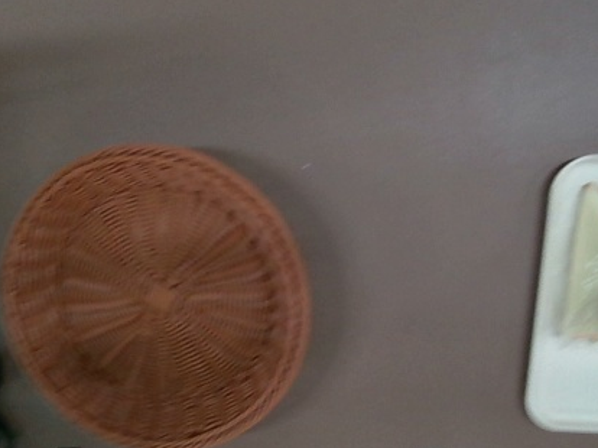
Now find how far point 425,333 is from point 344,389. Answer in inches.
Somewhere around 3.9 inches.
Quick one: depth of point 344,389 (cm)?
Depth: 55.8 centimetres.
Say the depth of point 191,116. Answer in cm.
That's 53.9 centimetres.
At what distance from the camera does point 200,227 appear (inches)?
Approximately 21.1 inches.
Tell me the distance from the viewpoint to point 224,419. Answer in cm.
Estimated at 52.3 centimetres.
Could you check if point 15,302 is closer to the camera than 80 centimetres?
yes
